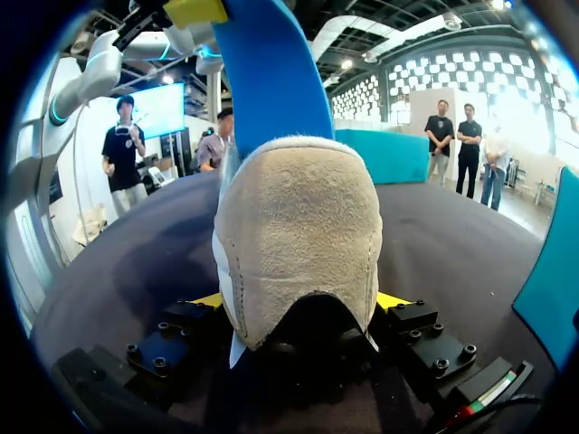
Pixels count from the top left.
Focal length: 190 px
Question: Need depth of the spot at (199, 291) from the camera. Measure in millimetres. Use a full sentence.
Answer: The z-distance from the camera to the spot at (199, 291) is 151 mm.

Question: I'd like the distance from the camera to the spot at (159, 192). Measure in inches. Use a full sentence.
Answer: The range from the camera to the spot at (159, 192) is 23.2 in.

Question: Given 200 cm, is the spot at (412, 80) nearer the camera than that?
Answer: No

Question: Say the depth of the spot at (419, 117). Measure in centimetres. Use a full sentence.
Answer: The depth of the spot at (419, 117) is 404.7 cm.

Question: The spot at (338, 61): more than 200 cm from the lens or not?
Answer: Yes

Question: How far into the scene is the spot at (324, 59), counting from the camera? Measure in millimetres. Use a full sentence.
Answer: The distance between the lens and the spot at (324, 59) is 4464 mm.

